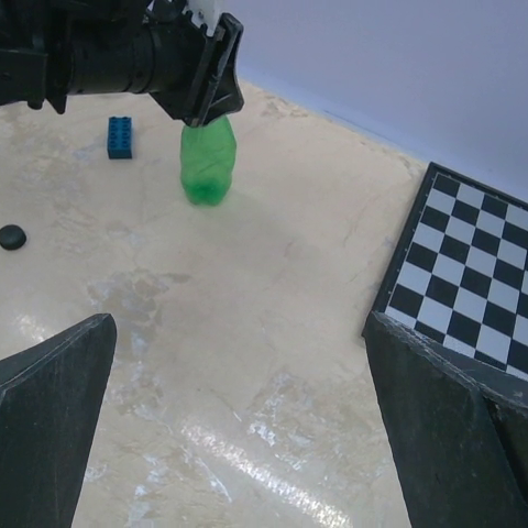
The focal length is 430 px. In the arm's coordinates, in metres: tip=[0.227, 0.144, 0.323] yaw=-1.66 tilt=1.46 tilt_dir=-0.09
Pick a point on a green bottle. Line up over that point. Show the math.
Green bottle: at (208, 147)
Where the gripper would land: (212, 469)
Offset right in the image ≈ -0.022 m
Offset up in the image ≈ 0.312 m
Image right, in the arm's axes = (cos(yaw), sin(yaw)) = (cos(-1.66), sin(-1.66)) = (-0.089, -0.996)
Image up, in the arm's axes = (-sin(yaw), cos(yaw)) = (0.996, -0.089)
Move = offset right × image right + offset up × image up = -0.022 × (-0.089, -0.996) + 0.312 × (0.996, -0.089) = (0.313, -0.006) m
New position = tip + move = (0.227, 0.144) + (0.313, -0.006) = (0.540, 0.138) m
Distance to move = √(0.313² + (-0.006)²) = 0.313 m
Already lined up (within 0.02 m)? 0.313 ≥ 0.02, so no
